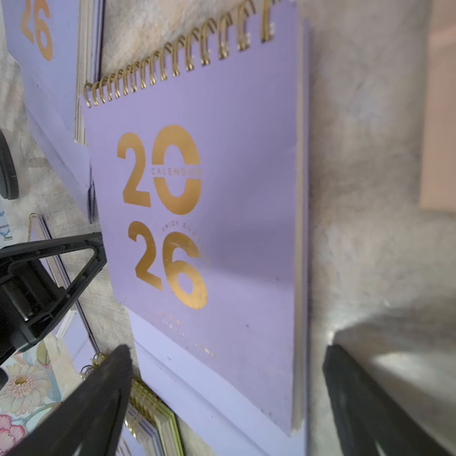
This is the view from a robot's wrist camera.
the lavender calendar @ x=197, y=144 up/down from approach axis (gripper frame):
6.6 centimeters up.
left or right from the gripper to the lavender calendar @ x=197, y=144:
Left.
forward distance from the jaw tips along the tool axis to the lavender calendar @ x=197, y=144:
4.3 centimeters.
